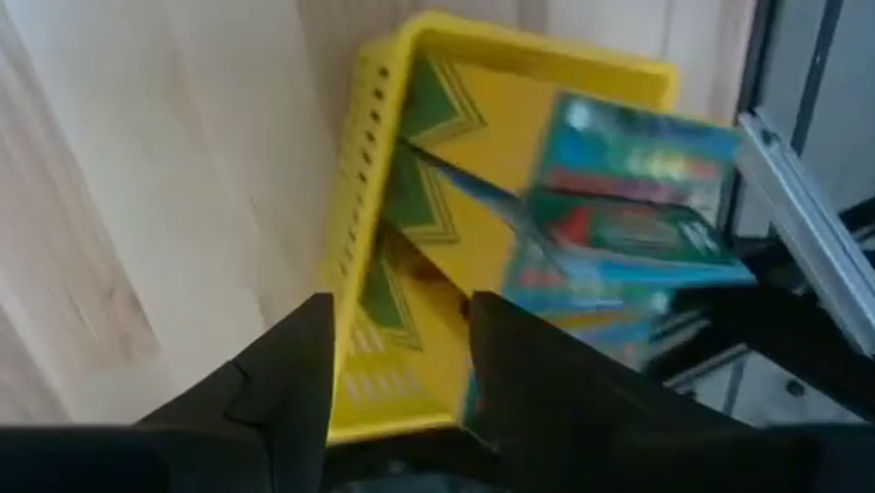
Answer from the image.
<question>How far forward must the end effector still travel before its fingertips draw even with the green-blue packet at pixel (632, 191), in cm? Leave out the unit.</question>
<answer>3.9</answer>
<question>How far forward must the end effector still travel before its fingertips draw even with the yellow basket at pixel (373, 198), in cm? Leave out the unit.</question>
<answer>6.0</answer>
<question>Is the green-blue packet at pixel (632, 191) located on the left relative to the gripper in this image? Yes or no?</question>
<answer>No</answer>
